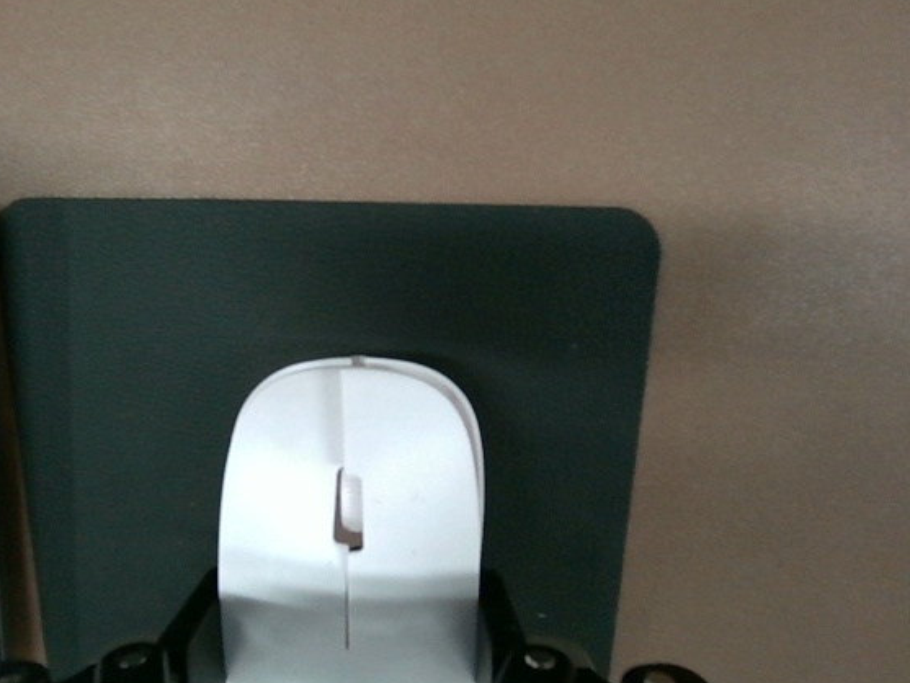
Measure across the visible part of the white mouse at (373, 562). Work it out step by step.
Actual size ≈ 5.4 cm
Endpoints: (219, 562), (479, 562)
Size in the image = 479 - 219 = 260 px
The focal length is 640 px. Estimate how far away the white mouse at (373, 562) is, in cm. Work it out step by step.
Depth = focal length * actual size / size in the image = 640 * 5.4 / 260 = 13.3 cm
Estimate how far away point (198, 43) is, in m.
0.142
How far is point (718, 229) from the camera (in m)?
0.146
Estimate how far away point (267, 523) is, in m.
0.130
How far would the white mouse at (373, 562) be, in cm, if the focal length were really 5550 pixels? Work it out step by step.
Depth = focal length * actual size / size in the image = 5550 * 5.4 / 260 = 115.3 cm
